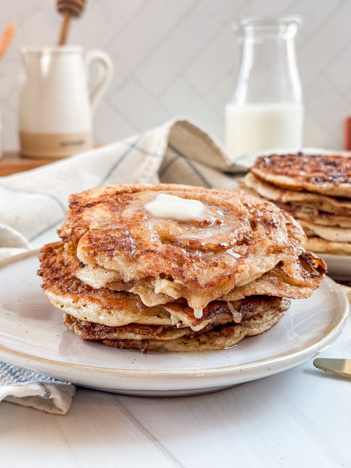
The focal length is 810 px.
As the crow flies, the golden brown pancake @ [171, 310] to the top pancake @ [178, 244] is 33mm.
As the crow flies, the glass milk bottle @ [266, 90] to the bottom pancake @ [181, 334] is 525mm.
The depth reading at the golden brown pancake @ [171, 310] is 346mm.
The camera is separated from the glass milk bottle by 838mm.
